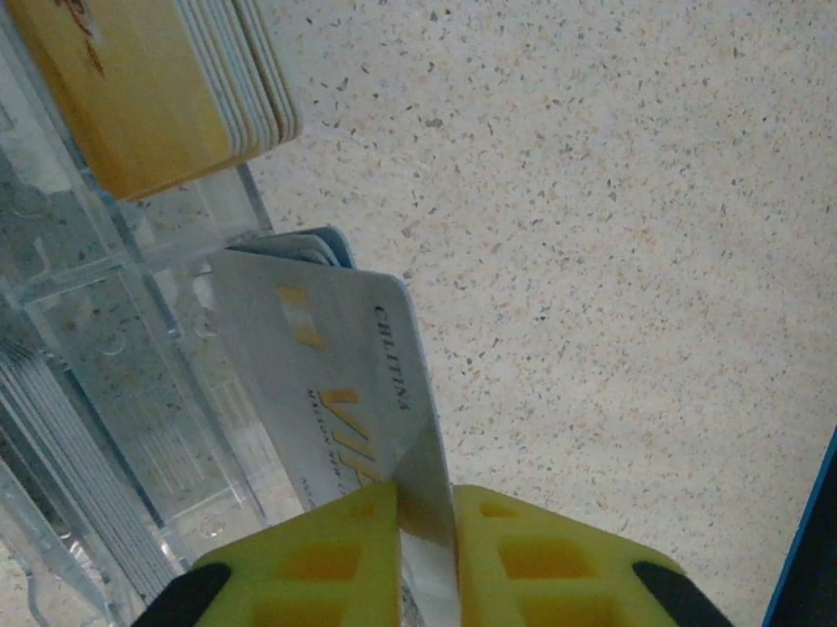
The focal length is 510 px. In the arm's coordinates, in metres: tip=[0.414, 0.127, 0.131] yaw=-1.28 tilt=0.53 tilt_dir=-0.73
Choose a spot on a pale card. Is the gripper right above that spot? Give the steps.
Pale card: pixel (343, 392)
Going straight down, the gripper lands at: (427, 508)
Gap right in the picture: about -0.012 m
Gap up in the picture: about 0.020 m
Picture right, in the arm's axes = (cos(yaw), sin(yaw)) = (cos(-1.28), sin(-1.28)) = (0.287, -0.958)
Picture up, in the arm's axes = (-sin(yaw), cos(yaw)) = (0.958, 0.287)
Move = gap right * picture right + gap up * picture up = -0.012 * (0.287, -0.958) + 0.020 * (0.958, 0.287) = (0.016, 0.017) m
Goal = tip + move = (0.414, 0.127) + (0.016, 0.017) = (0.430, 0.144) m
Length of the move = sqrt(0.016^2 + 0.017^2) = 0.023 m
Lined up (within 0.02 m)? 0.023 >= 0.02, so no
